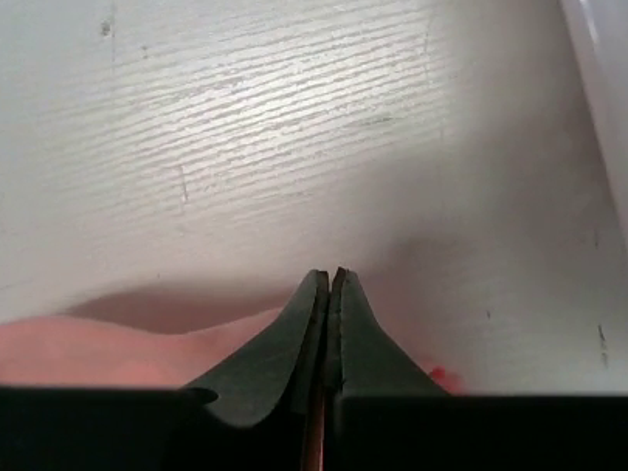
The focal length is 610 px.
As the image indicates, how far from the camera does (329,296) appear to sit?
0.126 metres

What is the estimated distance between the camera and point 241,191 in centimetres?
21.1

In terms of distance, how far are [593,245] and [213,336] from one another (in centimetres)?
13.6

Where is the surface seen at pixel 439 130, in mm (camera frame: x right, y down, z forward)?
(42, -35, 202)

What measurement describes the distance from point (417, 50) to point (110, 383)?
0.520ft

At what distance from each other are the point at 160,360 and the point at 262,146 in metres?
0.084

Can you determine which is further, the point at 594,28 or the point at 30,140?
the point at 30,140

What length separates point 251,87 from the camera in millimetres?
206

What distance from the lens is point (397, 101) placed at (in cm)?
20.2

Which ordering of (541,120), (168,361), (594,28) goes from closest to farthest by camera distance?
1. (594,28)
2. (541,120)
3. (168,361)

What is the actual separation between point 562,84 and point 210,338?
0.488 ft

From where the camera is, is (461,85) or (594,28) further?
(461,85)

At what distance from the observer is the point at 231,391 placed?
0.258 feet

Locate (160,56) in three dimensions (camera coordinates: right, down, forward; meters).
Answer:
(-0.052, -0.061, 0.207)

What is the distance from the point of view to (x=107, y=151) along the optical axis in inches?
8.42

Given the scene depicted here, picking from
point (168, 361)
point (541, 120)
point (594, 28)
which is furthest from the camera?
point (168, 361)

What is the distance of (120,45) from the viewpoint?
20.8 centimetres

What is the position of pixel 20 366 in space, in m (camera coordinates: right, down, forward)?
(-0.105, 0.047, 0.227)

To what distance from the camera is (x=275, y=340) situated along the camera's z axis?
100 millimetres

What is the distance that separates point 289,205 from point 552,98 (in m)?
0.096

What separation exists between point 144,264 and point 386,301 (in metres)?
0.086

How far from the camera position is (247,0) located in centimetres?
20.2

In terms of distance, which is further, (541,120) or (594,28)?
(541,120)
